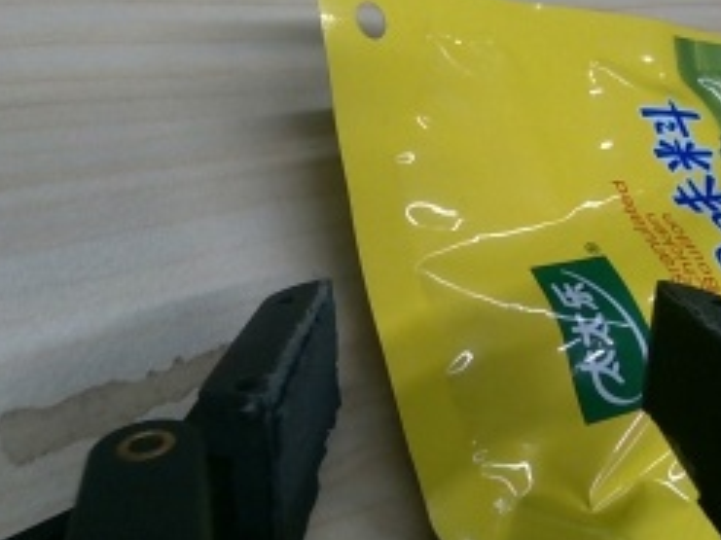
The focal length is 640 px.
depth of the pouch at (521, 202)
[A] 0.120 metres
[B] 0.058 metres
[A]
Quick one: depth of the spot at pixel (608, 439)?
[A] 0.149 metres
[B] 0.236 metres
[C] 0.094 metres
[C]
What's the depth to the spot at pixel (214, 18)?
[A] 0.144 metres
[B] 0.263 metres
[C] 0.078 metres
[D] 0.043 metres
[A]
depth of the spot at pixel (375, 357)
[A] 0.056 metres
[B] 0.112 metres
[B]
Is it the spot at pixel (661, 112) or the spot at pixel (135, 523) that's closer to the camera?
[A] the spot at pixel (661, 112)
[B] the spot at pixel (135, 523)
[B]
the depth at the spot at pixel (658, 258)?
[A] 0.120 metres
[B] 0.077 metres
[A]
